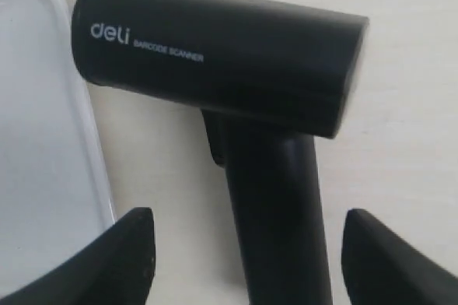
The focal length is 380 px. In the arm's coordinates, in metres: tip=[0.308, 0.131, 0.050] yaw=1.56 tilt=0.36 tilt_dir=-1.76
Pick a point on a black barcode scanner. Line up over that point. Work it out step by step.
Black barcode scanner: pixel (267, 67)
Where the gripper would land: (280, 192)
Offset right in the image ≈ -0.002 m
Offset up in the image ≈ 0.052 m
Image right, in the arm's axes = (cos(yaw), sin(yaw)) = (cos(1.56), sin(1.56)) = (0.011, 1.000)
Image up, in the arm's axes = (-sin(yaw), cos(yaw)) = (-1.000, 0.011)
Move = offset right * image right + offset up * image up = -0.002 * (0.011, 1.000) + 0.052 * (-1.000, 0.011) = (-0.052, -0.001) m
Target = tip + move = (0.308, 0.131) + (-0.052, -0.001) = (0.256, 0.130) m
Length of the move = sqrt((-0.052)^2 + (-0.001)^2) = 0.052 m
Lined up before moving (within 0.02 m)? 0.052 >= 0.02, so no
